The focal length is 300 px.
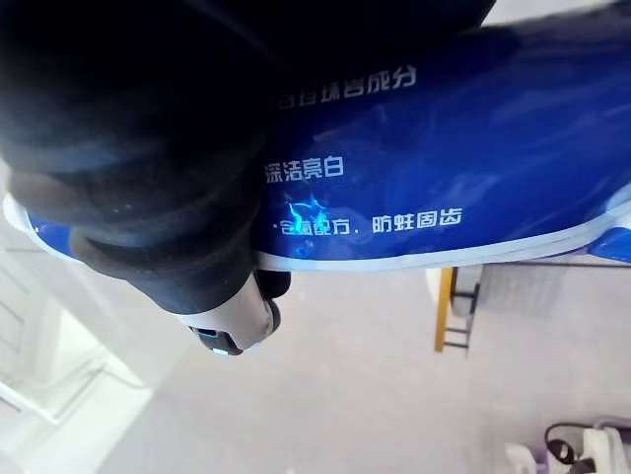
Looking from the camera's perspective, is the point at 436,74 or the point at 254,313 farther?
the point at 254,313

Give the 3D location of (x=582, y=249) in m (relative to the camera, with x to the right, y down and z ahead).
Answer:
(0.071, 0.001, 0.076)

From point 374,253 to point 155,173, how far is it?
5.1 cm

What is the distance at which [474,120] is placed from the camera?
0.058 m

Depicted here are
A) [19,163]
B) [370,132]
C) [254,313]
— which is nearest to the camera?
[19,163]

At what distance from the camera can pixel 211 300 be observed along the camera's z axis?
74 millimetres

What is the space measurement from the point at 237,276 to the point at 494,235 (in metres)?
0.061

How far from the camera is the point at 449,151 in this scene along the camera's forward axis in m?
0.061

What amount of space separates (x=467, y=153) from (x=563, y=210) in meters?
0.025

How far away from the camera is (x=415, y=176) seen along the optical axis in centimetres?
6.4

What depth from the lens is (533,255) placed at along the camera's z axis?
79 millimetres

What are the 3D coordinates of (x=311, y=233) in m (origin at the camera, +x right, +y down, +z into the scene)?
(0.001, -0.003, 0.075)

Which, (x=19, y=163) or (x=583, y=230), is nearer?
(x=19, y=163)

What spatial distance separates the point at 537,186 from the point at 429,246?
24 mm

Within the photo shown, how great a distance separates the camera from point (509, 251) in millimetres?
74

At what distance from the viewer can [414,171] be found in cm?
6.3

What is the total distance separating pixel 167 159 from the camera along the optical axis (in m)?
0.044

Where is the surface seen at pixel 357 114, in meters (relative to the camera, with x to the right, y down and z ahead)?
(0.010, -0.027, 0.061)

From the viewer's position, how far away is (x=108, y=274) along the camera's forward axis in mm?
63

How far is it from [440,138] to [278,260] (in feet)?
0.156

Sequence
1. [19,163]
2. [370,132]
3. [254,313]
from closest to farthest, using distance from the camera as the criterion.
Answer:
[19,163] < [370,132] < [254,313]
